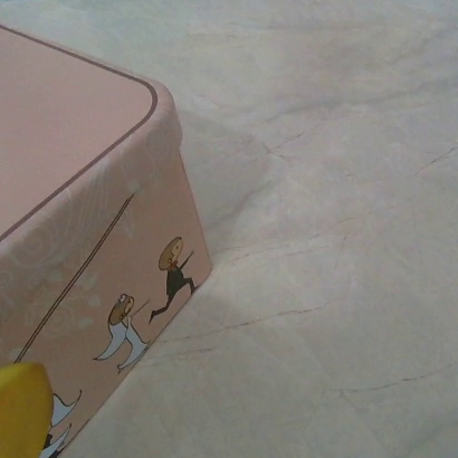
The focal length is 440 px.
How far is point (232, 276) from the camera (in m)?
0.184
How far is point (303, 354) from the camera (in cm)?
16.1
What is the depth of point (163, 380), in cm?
15.9
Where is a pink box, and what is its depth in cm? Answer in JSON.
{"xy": [59, 250], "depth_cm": 10.6}
